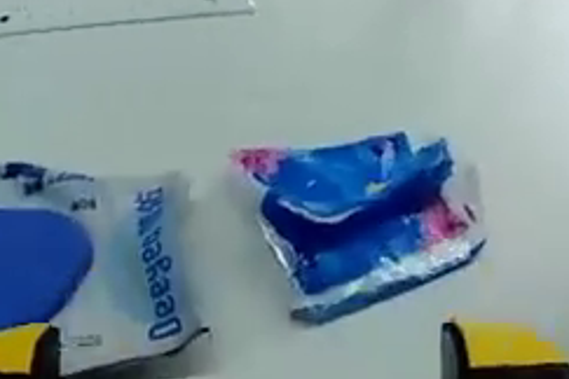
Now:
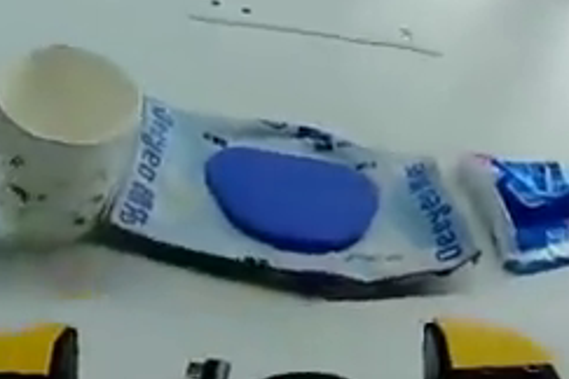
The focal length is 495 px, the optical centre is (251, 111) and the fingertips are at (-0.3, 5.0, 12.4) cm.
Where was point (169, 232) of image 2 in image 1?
out of view
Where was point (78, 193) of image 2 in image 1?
out of view
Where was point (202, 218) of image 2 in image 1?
out of view
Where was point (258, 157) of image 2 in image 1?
out of view
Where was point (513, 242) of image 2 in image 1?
[296, 282]
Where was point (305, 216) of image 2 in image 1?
out of view
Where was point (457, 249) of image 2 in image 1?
[177, 322]
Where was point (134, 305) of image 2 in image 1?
out of view
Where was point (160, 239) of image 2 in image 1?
out of view
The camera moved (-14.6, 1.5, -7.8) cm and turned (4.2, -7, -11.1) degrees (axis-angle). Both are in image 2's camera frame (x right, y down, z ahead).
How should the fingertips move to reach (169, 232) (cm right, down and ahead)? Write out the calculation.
Match in image 1: out of view, so can't triangulate
Depth ≈ 24.6 cm
Right of the camera ≈ -4.2 cm
Down from the camera ≈ 6.2 cm
From the fingertips = (right, down, depth) - fingertips = (-4.2, 6.2, 24.6) - (-0.3, 5.0, 12.4) = (-3.9, 1.2, 12.2) cm
Would the fingertips close on that exact spot? no
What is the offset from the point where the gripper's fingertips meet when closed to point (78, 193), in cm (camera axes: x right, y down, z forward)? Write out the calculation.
Match in image 1: out of view, so can't triangulate
Depth ≈ 20.9 cm
Right of the camera ≈ -7.7 cm
Down from the camera ≈ 3.6 cm
From the fingertips = (right, down, depth) - fingertips = (-7.7, 3.6, 20.9) - (-0.3, 5.0, 12.4) = (-7.4, -1.4, 8.5) cm
Would the fingertips close on that exact spot? no
